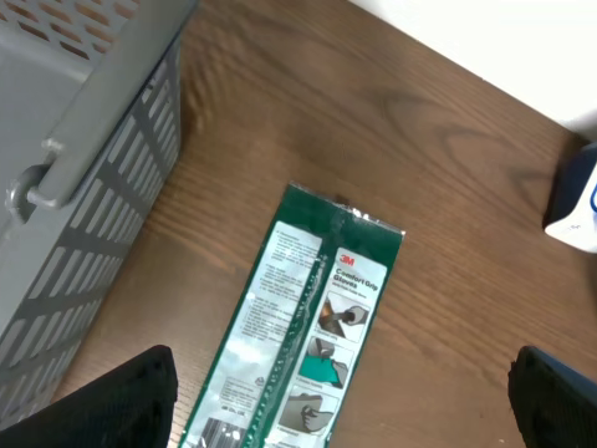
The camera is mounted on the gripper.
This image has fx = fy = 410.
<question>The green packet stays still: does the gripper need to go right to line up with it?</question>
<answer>No</answer>
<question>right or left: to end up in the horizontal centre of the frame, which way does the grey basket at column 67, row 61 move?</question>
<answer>right</answer>
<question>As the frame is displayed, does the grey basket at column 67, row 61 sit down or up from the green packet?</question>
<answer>up</answer>
